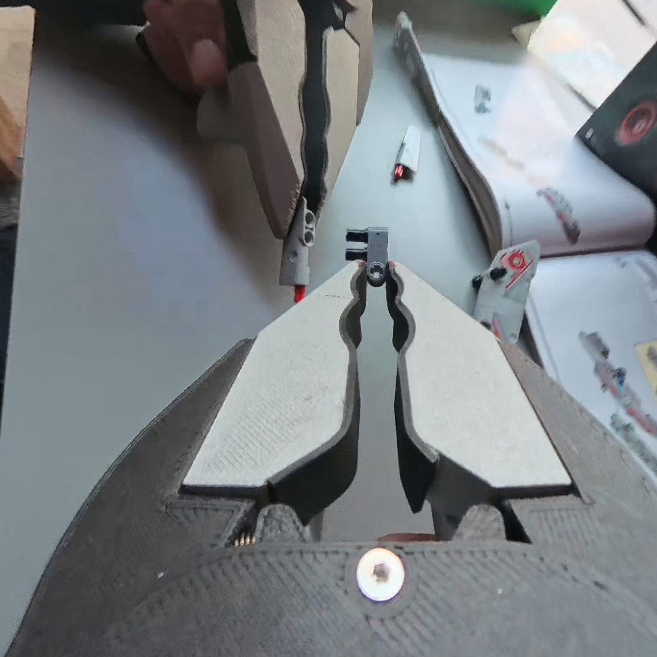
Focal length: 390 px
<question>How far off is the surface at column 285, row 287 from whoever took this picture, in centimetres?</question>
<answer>Estimated at 20.0 cm.</answer>
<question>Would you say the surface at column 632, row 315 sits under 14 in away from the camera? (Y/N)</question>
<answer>Y</answer>
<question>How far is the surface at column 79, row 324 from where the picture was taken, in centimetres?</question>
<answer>It's 17.9 cm away.</answer>
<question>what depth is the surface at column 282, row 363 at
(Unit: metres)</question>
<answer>0.091 m, roughly.</answer>
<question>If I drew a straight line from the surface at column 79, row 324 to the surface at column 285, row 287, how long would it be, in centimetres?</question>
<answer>My estimate is 8.6 cm.</answer>
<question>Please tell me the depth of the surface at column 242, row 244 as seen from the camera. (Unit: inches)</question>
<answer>Its depth is about 8.1 in.</answer>
